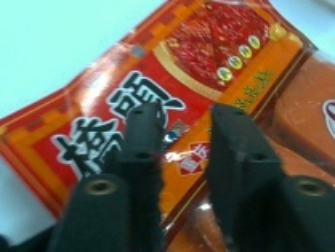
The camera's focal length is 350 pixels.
Question: What depth would a depth sensor at the camera report for point (172, 206)?
Answer: 151 mm.

Question: From this vantage point, how far off is point (45, 215)?
Answer: 151 mm.

Question: Check which of point (245, 214) and point (167, 15) is farther from the camera.
Answer: Point (167, 15).

Question: Point (321, 203) closer than point (252, 31)? Yes or no?
Answer: Yes.

